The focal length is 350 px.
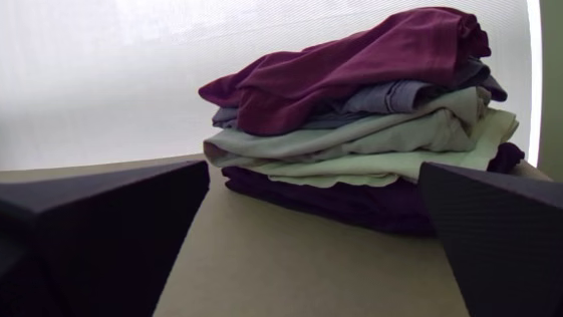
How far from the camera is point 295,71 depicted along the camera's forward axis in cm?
34.7

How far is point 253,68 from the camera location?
15.58 inches

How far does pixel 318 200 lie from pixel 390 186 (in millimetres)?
91

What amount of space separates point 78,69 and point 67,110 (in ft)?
0.321

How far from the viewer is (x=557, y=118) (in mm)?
583

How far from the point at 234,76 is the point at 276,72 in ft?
0.247

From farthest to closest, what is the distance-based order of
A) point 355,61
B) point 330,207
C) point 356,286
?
point 330,207, point 355,61, point 356,286

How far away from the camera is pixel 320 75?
33.0 cm

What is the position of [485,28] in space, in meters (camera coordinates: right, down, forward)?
(0.406, -0.243, 0.563)

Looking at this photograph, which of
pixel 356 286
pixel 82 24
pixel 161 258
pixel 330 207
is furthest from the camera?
pixel 82 24

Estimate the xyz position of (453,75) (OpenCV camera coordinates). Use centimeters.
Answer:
(12.8, -5.8, 23.0)

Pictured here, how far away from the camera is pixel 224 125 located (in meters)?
0.432

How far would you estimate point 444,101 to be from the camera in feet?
0.774

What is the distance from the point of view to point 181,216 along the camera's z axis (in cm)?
9.2

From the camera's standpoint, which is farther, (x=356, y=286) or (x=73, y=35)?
(x=73, y=35)

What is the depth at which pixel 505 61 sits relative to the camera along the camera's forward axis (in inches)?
23.23

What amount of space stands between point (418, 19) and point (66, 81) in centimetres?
67.4

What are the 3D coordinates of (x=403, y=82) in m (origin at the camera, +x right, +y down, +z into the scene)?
(0.094, -0.056, 0.247)

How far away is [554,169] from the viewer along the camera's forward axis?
62.1 centimetres

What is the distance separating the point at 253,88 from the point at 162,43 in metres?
0.309

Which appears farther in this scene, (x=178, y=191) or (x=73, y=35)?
(x=73, y=35)

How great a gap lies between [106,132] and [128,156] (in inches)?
2.68
